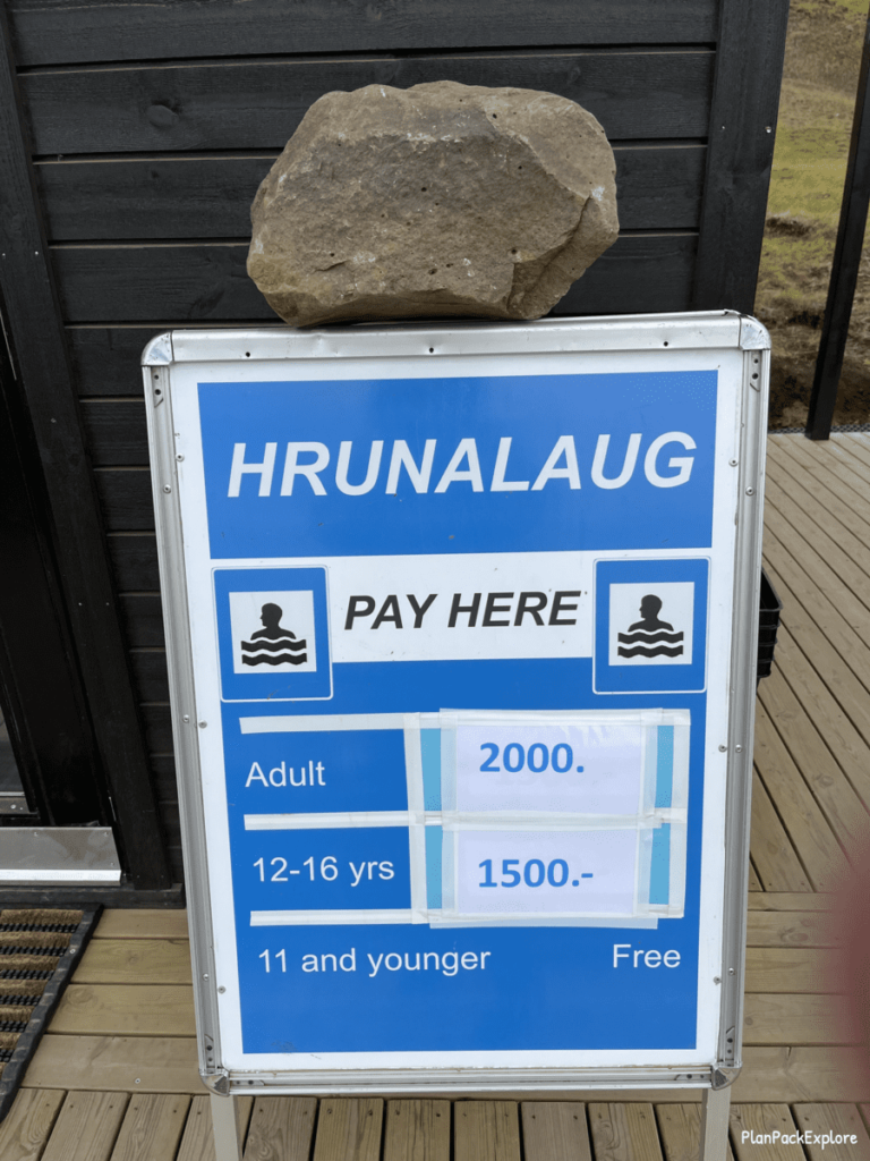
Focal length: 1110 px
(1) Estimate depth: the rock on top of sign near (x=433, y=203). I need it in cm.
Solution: About 108.6cm from the camera.
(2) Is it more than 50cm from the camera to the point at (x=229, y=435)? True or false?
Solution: true
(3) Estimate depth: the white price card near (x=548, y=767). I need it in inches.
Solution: Its depth is about 48.7in.
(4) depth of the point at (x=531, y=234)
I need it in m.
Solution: I'd say 1.098m.
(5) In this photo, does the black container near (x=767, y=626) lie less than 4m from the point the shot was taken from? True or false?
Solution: true
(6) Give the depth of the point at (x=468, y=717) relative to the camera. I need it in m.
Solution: Roughly 1.230m from the viewpoint.
